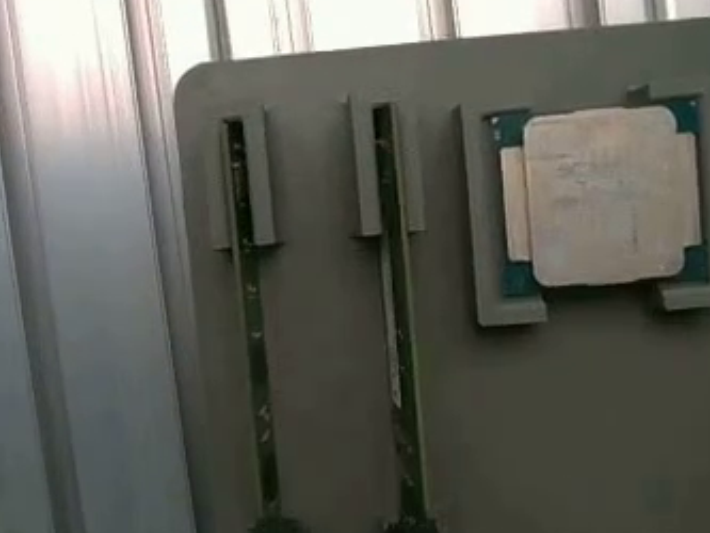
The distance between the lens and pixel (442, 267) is 0.222 meters.
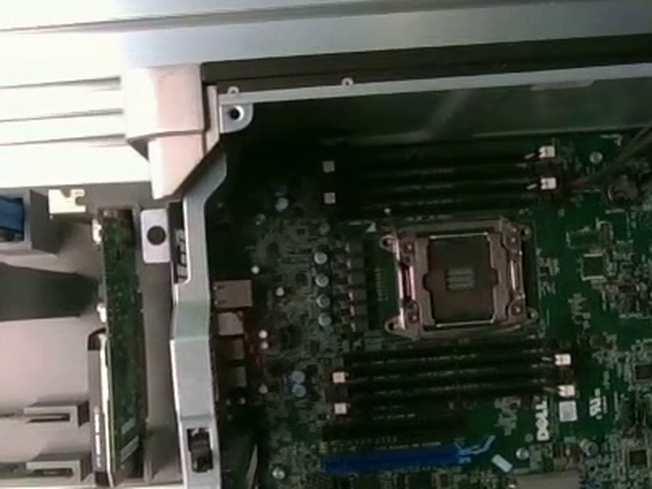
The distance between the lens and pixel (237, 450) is 0.339 meters.
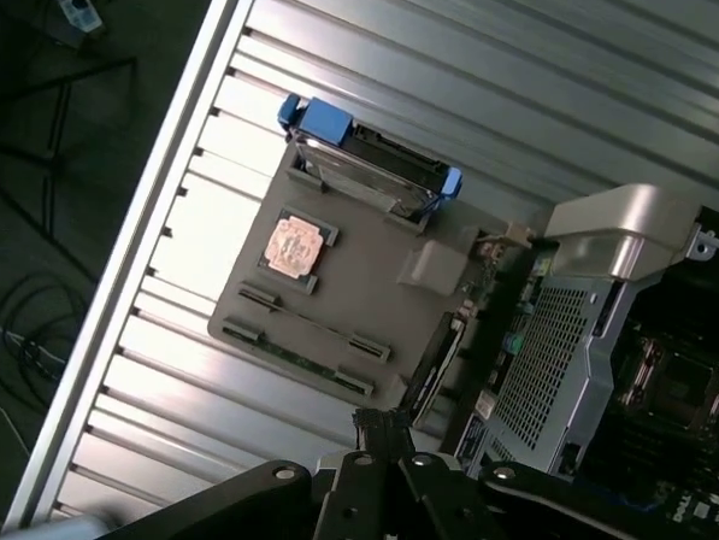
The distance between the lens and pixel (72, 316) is 1.275 meters.
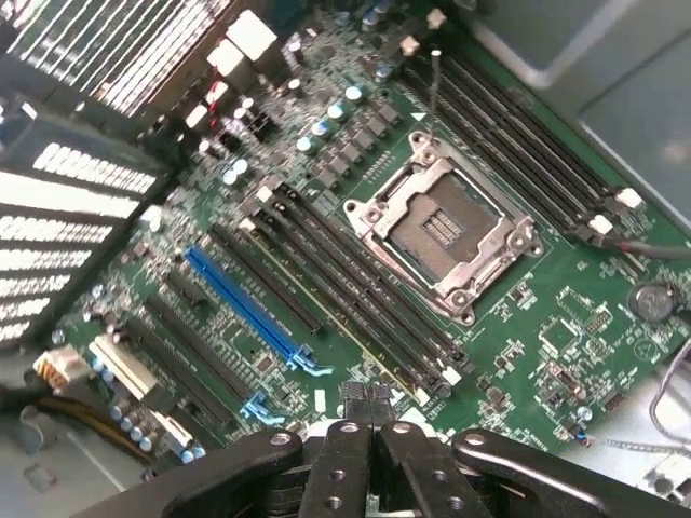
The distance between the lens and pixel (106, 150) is 0.204 meters.
